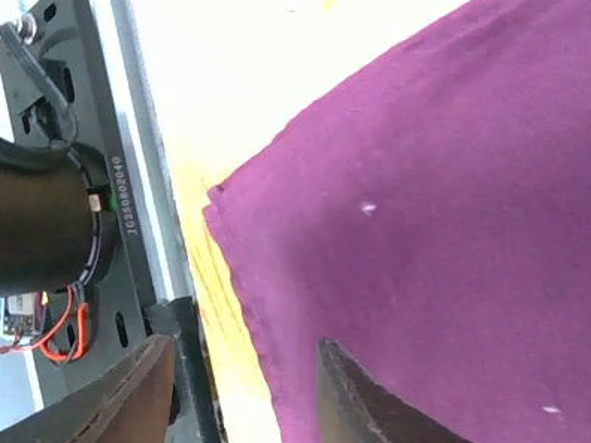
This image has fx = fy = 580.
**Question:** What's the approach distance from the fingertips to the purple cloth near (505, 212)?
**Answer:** 3.0 centimeters

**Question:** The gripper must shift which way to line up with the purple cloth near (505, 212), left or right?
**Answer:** right

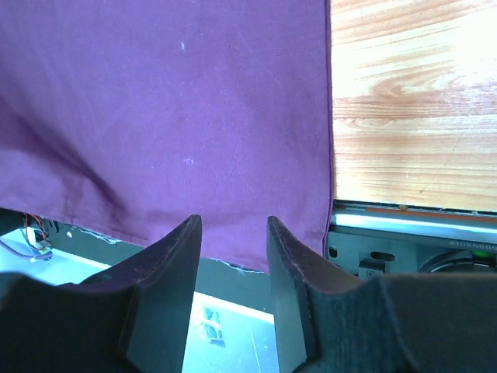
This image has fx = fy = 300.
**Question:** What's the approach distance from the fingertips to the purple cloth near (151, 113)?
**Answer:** 14.7 centimeters

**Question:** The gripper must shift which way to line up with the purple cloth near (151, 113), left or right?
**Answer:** left

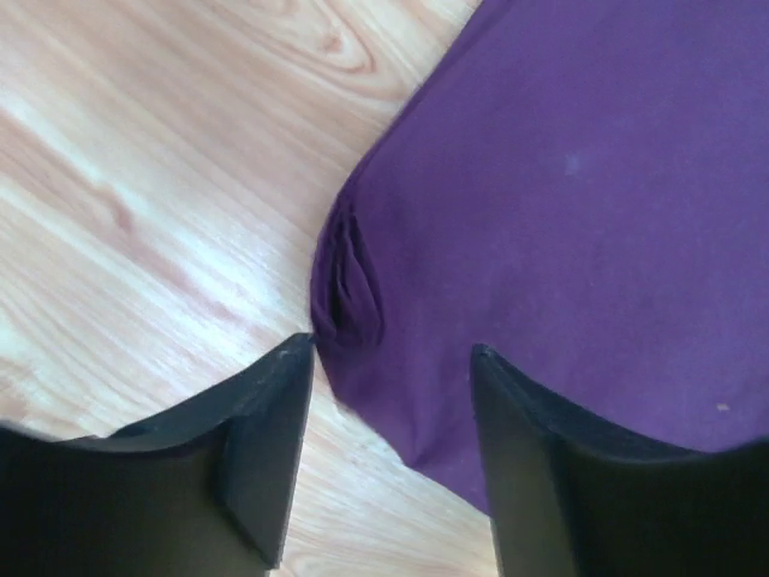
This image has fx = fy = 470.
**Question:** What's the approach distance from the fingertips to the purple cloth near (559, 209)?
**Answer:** 8.9 centimeters

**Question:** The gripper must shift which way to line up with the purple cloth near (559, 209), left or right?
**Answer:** right

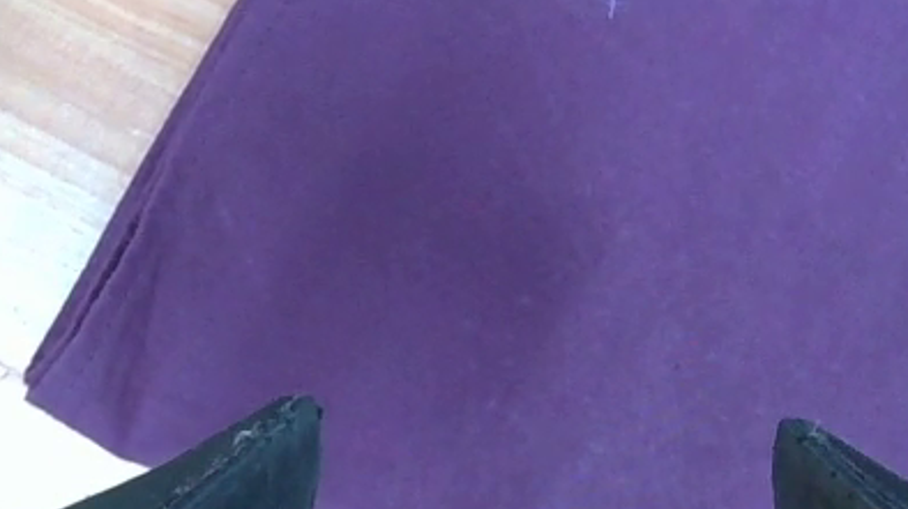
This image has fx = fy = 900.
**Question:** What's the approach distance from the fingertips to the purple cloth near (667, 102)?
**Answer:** 10.0 centimeters

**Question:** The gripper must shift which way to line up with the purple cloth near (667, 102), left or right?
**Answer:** right

